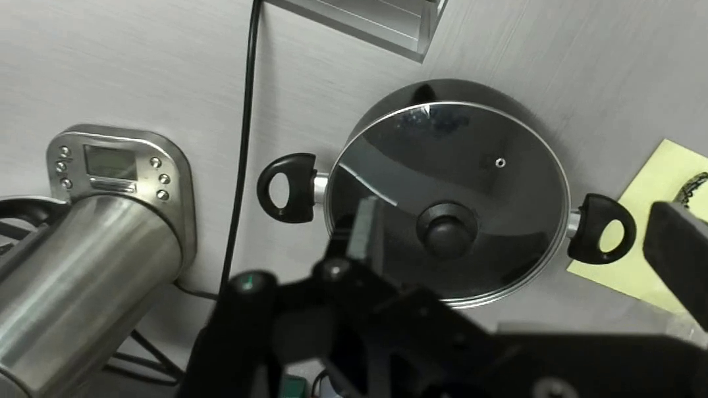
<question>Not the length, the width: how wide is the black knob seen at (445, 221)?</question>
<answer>The black knob seen at (445, 221): about 5.6 cm.</answer>
